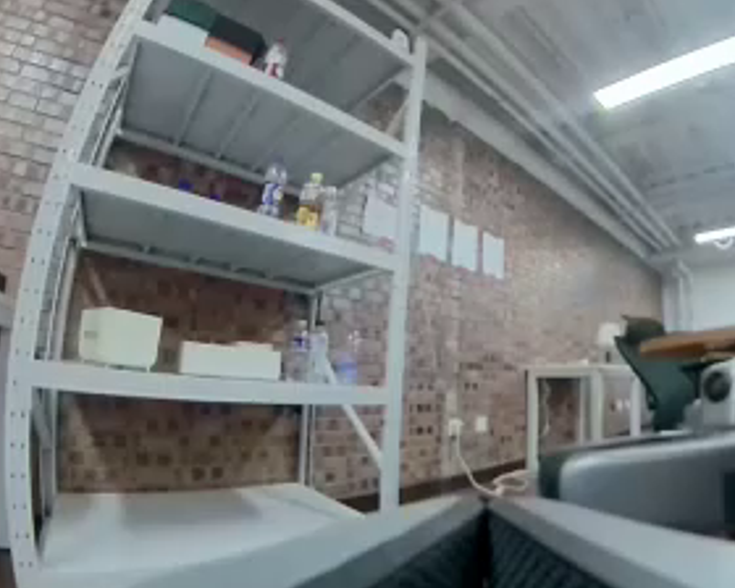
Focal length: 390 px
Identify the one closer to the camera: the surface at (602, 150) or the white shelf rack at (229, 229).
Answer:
the white shelf rack at (229, 229)
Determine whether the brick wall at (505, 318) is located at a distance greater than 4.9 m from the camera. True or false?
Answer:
false
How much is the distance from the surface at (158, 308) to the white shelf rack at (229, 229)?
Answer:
0.56 m
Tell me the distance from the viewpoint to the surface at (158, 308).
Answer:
1.35 m
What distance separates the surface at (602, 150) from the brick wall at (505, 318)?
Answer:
1.56 m
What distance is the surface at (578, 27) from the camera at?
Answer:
2.00 m
